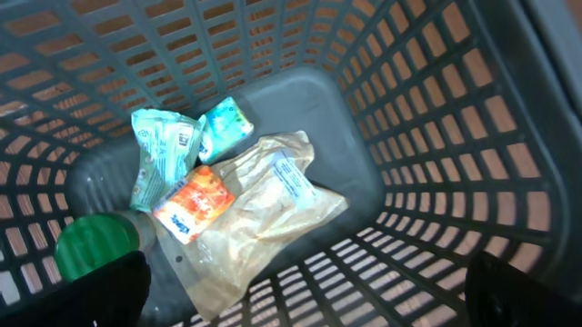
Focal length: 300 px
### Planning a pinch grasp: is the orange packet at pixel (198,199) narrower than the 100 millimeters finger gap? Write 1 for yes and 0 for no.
1

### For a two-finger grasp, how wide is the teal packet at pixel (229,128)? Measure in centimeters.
The teal packet at pixel (229,128): about 6.2 centimeters.

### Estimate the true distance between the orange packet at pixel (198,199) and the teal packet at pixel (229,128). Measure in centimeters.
The distance is about 9.0 centimeters.

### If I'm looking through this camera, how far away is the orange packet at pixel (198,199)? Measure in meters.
I'd say 0.316 meters.

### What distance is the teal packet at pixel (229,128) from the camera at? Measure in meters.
It's about 0.348 meters away.

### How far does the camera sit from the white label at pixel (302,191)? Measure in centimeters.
The depth is 32.7 centimeters.

